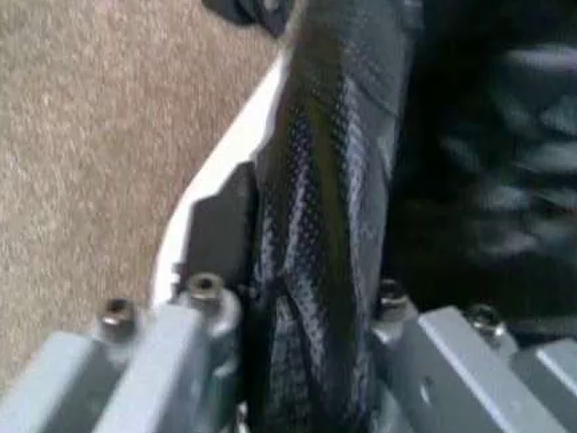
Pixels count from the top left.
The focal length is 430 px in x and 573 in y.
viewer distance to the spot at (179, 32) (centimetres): 35
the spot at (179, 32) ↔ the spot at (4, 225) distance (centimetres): 18
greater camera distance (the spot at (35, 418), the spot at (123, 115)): spot at (123, 115)
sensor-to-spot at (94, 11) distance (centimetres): 32
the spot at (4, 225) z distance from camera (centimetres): 28
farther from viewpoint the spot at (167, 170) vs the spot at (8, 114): spot at (167, 170)
